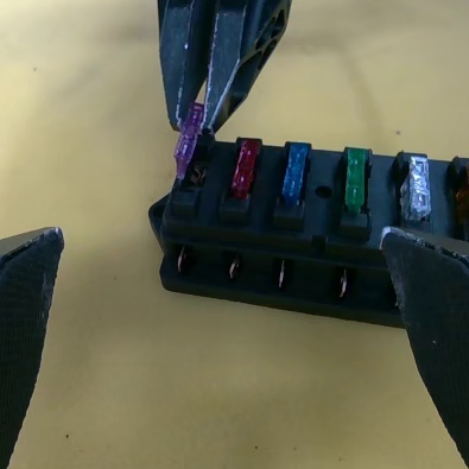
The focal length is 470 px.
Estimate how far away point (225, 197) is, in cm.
14.1
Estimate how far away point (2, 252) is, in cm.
8.1
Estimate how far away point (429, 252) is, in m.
0.08
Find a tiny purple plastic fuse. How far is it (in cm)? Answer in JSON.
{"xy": [191, 128], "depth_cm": 14.3}
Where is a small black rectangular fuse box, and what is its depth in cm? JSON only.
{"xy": [241, 239], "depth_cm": 13.8}
